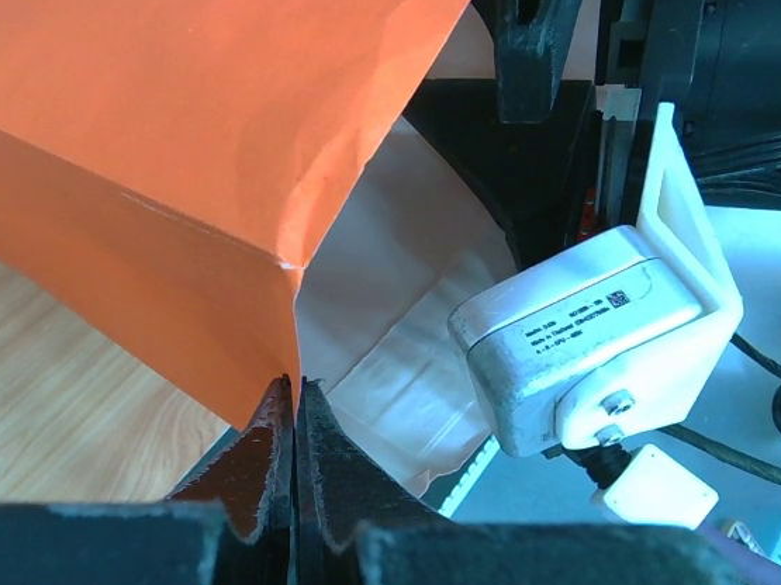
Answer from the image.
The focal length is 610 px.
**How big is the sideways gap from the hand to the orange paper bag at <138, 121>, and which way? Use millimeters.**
33 to the left

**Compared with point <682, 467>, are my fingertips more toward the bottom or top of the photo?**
top

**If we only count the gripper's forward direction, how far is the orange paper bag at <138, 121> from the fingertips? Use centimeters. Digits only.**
3.2

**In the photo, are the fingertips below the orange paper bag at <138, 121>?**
yes

